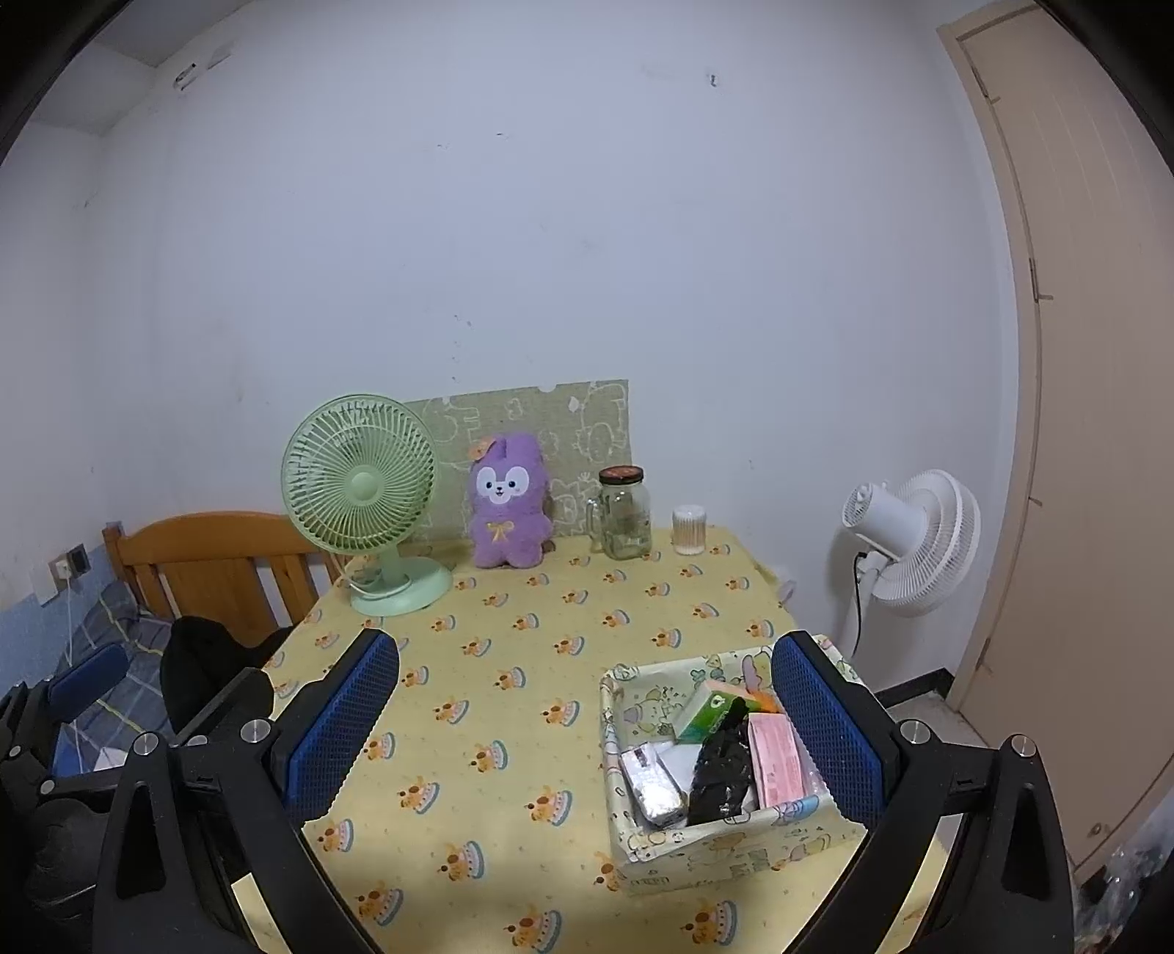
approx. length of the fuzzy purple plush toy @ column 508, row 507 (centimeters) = 23
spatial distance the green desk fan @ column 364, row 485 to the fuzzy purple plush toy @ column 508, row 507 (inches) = 10
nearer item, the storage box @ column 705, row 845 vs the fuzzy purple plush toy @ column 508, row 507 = storage box
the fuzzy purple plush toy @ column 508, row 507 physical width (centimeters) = 13
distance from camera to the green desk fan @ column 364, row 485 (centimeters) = 52
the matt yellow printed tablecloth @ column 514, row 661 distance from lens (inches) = 20
